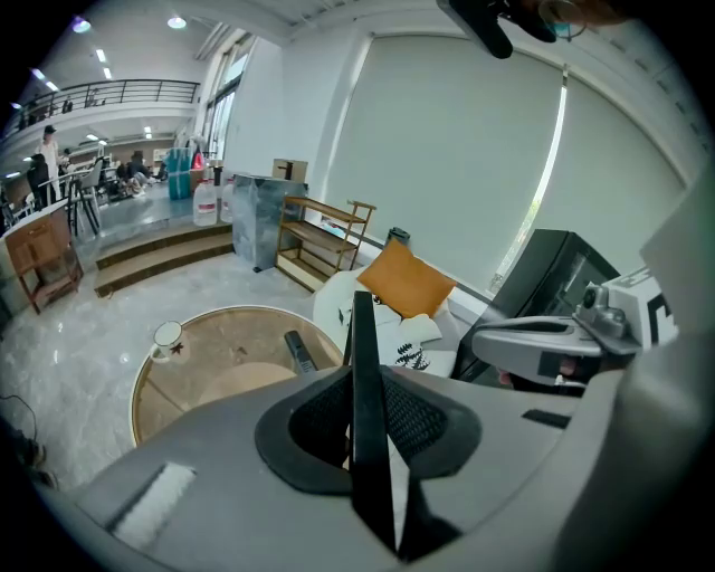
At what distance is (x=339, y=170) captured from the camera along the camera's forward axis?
4.658 ft

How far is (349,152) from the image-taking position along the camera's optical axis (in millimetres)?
1308

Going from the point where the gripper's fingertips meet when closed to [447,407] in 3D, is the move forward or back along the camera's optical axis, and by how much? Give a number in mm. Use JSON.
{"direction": "back", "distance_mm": 50}

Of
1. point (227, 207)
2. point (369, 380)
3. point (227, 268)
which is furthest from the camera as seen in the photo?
point (227, 207)

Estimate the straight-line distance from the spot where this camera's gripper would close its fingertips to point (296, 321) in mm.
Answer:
503

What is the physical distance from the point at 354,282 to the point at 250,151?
227.7cm

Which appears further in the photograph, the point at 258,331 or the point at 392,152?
the point at 392,152

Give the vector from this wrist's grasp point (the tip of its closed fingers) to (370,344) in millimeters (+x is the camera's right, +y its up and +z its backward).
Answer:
(-1, 15, 3)

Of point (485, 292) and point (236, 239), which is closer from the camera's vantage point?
point (485, 292)

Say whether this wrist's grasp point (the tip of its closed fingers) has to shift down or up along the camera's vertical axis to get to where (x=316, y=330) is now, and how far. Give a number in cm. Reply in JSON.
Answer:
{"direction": "down", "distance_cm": 9.5}

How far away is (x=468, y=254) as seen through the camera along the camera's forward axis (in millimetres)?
1163

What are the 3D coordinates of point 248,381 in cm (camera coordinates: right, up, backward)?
(-42.2, -36.3, -51.9)

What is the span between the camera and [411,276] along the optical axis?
1.04m

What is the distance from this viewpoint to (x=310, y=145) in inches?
48.86

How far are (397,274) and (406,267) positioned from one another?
0.244 ft

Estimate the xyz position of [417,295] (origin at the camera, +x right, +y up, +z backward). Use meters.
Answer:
(0.349, -0.061, -1.003)

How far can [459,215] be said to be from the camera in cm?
109.7

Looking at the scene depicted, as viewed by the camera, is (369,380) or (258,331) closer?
(369,380)

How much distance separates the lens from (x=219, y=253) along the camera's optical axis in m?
1.39

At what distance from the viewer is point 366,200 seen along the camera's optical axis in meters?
1.41

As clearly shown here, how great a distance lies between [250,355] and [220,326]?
17.7 cm

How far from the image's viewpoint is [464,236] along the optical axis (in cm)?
113.6

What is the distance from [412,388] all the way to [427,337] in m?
0.92

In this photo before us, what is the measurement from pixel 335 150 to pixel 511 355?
1873 millimetres

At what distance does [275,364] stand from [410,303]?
79.1 cm

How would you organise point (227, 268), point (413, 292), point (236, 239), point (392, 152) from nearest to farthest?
1. point (413, 292)
2. point (392, 152)
3. point (227, 268)
4. point (236, 239)

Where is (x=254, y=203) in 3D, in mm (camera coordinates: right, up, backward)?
(-796, 615, -1074)
